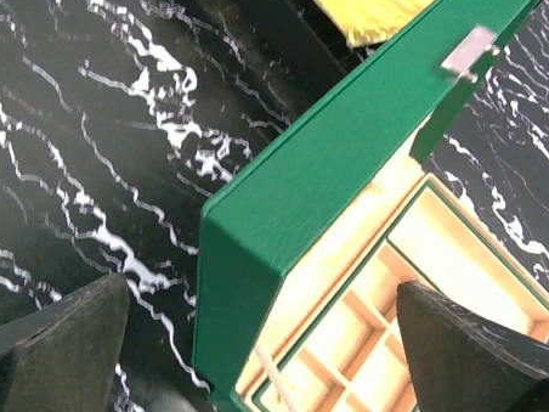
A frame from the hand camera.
The lateral offset of the small green box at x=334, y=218 from the gripper fingertips is 2.0 cm right.
The forward offset of the small green box from the gripper's fingertips along the gripper's pointing direction is 0.6 cm.
